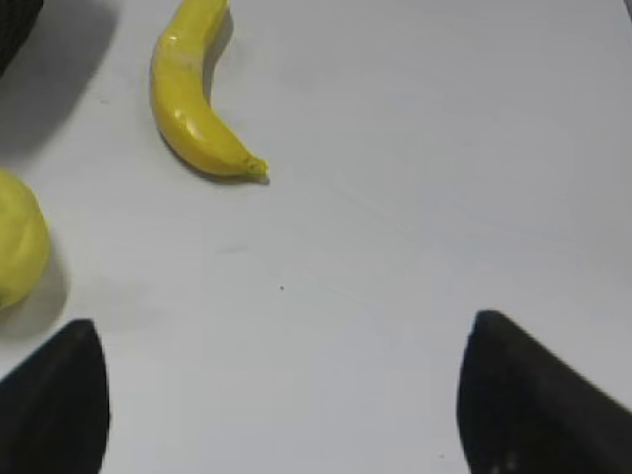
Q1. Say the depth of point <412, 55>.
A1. around 56.4 cm

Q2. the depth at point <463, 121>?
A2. around 51.9 cm

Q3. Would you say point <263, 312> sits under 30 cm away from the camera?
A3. no

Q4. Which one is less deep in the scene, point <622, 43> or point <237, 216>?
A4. point <237, 216>

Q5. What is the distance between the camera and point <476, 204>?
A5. around 46.8 cm

